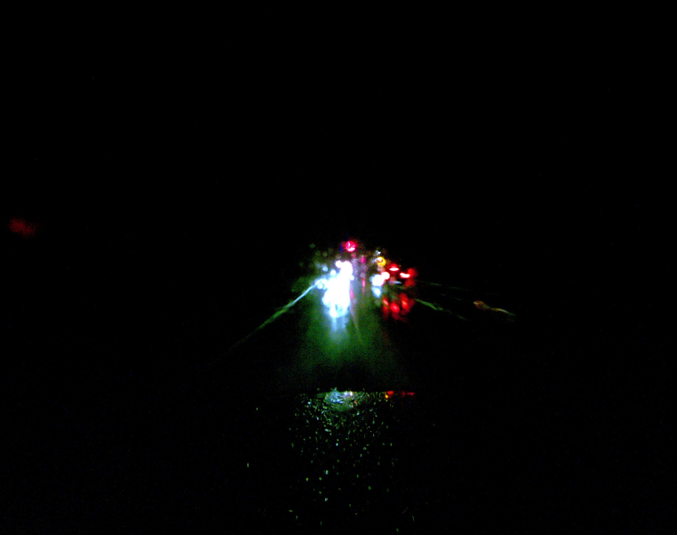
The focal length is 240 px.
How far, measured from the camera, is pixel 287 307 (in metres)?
9.39

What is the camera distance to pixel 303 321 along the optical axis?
7.33 meters

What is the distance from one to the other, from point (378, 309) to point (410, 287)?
6.19 m

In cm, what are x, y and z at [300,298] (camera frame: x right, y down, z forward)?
(-202, 145, 1224)

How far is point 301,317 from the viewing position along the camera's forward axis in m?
7.87

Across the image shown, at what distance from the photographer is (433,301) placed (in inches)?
409

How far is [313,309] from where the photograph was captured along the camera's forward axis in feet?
30.6

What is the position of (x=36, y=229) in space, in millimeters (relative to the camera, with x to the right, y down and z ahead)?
(-5827, -774, 4563)

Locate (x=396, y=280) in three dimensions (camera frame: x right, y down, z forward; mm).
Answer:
(3409, 609, 14437)

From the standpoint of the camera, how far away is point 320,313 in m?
8.30

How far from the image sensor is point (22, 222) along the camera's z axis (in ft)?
14.8

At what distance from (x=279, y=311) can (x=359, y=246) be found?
6213 cm

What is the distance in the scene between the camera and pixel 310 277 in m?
31.4

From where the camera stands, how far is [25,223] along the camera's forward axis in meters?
4.27
